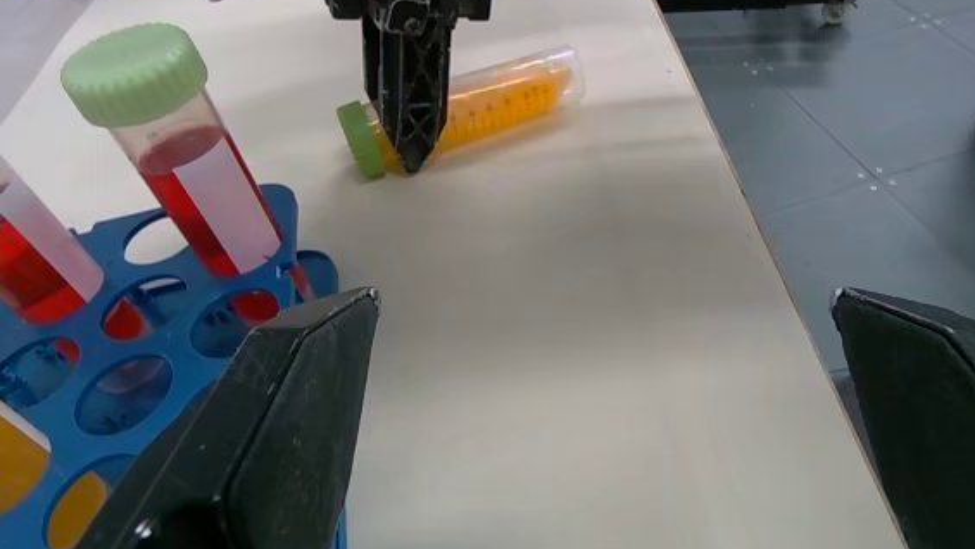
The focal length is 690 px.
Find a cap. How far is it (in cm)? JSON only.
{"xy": [140, 71], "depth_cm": 18.1}
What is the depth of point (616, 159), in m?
0.32
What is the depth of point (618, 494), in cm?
21.0
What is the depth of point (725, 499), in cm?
20.5
